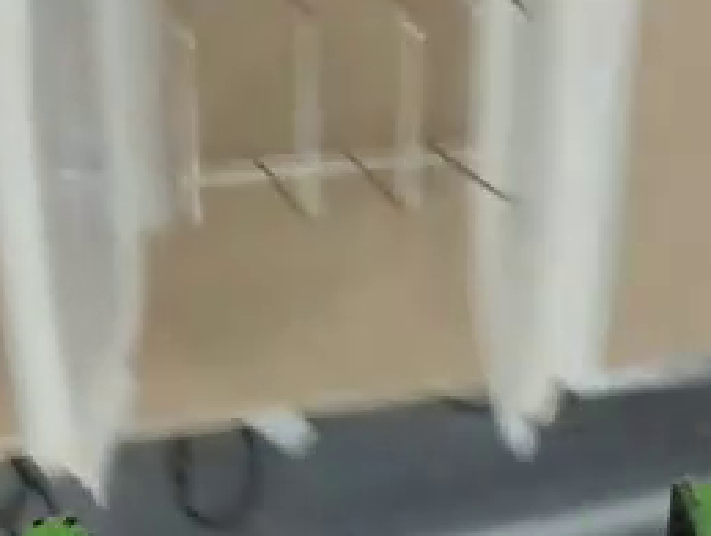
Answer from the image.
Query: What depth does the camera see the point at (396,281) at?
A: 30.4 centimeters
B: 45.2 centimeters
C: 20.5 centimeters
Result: B
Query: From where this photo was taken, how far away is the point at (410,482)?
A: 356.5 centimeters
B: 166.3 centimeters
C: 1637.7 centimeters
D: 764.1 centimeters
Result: B
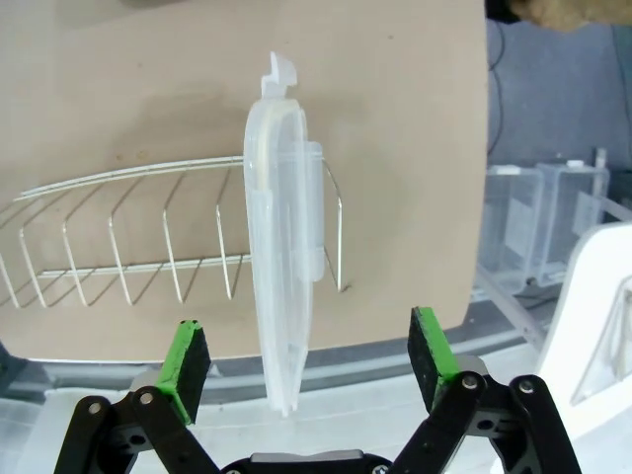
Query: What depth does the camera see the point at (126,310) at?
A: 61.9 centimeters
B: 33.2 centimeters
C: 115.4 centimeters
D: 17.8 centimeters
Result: B
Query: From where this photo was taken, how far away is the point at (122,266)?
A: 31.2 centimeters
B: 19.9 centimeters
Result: A
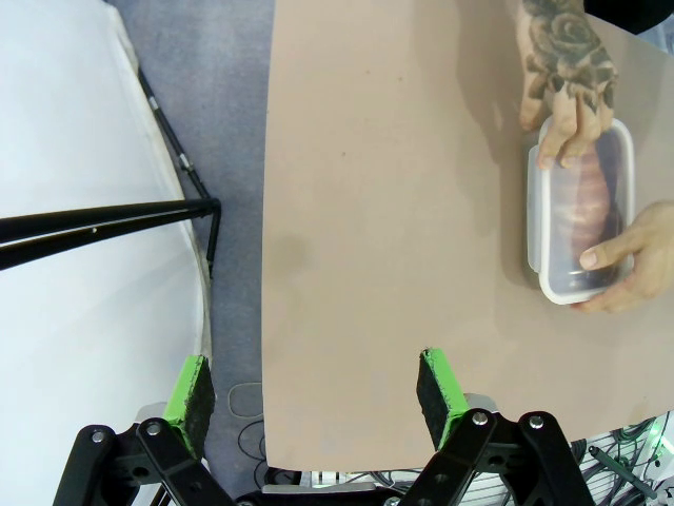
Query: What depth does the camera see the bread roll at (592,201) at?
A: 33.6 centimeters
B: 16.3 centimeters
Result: A
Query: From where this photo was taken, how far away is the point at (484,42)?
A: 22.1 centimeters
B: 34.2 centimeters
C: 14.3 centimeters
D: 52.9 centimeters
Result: B
